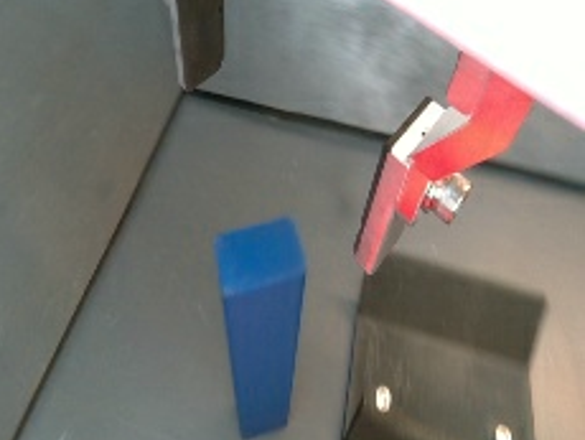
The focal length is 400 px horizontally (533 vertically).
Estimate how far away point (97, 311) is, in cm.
31.1
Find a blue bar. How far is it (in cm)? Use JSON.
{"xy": [263, 268], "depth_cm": 14.8}
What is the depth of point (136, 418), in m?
0.274
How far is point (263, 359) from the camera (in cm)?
18.7
